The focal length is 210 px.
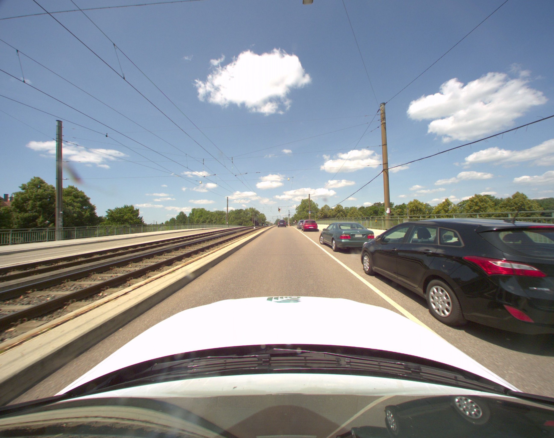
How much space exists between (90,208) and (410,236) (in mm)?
80105

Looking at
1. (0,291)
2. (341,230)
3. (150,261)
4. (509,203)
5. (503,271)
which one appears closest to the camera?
(503,271)

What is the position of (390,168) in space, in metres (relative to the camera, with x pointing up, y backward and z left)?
(4.20, -17.80, -9.42)

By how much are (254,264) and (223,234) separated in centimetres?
1357

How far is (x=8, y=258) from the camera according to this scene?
1022cm

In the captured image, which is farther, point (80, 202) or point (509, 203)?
point (509, 203)

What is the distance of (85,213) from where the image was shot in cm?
5655

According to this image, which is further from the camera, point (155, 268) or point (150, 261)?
point (150, 261)

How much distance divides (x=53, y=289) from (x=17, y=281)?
3.25 feet

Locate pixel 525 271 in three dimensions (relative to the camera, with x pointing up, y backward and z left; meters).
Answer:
(-0.59, -2.33, -2.75)

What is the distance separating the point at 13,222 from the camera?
3274cm

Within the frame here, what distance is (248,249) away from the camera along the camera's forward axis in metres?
10.6

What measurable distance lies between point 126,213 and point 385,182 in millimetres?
62003

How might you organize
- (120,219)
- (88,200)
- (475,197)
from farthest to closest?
(475,197)
(88,200)
(120,219)

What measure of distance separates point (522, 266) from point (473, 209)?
9263cm

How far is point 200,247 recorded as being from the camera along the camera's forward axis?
11.0 meters

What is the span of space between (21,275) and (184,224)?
133 ft

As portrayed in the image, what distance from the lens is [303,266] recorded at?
6.70 meters

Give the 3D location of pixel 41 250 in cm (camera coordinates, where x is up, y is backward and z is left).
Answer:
(-211, -1358, 1569)

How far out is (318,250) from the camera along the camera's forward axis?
10060 millimetres

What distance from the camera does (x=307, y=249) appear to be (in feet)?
34.2

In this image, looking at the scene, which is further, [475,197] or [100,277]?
[475,197]

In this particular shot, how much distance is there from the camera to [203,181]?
32.7 meters
